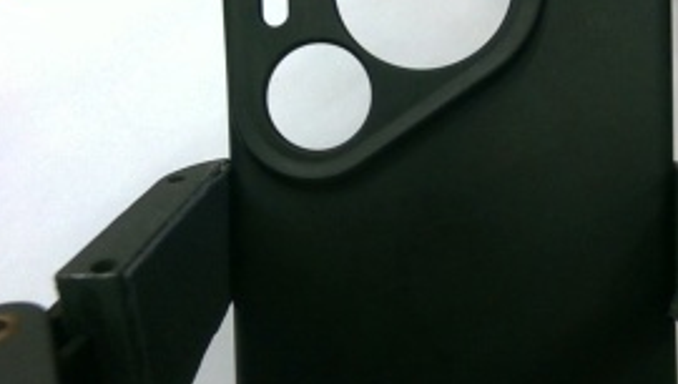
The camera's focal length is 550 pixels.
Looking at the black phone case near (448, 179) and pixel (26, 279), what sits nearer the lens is the black phone case near (448, 179).
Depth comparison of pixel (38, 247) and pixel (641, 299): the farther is pixel (38, 247).
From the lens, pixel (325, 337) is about 8.7 centimetres away.
